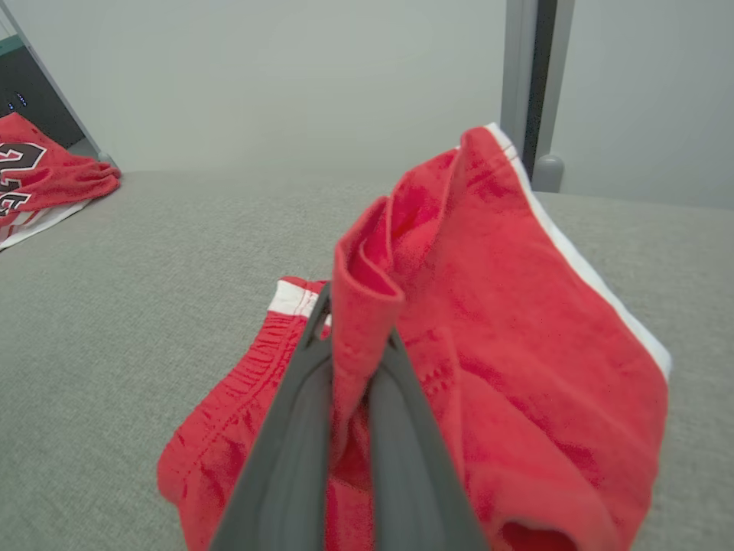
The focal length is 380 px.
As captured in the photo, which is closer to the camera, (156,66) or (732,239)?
(732,239)

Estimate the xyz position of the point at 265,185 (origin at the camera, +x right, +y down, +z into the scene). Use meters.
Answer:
(-0.109, -0.097, 0.395)

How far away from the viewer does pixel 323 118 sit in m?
0.638

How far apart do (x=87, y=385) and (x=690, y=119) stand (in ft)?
2.163

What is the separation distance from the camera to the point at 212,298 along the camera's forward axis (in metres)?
0.260

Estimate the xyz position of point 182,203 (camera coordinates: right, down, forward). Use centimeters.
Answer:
(-19.7, -7.7, 38.9)

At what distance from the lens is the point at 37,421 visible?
0.210 meters

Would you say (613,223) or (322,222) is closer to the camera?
(613,223)

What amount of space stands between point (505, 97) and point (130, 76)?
29.10 inches

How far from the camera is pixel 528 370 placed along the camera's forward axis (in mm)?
144

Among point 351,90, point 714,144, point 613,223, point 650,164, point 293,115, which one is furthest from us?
point 293,115

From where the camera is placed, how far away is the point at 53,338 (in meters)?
0.260

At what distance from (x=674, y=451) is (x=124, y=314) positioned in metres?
0.324

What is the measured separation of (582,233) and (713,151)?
1.230 feet

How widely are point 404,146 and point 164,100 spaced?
52.6cm

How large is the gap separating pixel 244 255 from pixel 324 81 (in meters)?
0.418

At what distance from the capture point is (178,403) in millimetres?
201

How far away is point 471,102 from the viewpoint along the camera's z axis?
0.529 metres

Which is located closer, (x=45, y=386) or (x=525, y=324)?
(x=525, y=324)

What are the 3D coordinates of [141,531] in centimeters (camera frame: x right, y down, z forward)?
(-10.1, 11.4, 15.9)

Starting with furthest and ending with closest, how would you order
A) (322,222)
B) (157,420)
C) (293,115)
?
(293,115) → (322,222) → (157,420)

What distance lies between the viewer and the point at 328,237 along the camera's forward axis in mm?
293

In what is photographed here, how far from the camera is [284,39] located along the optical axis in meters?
0.565
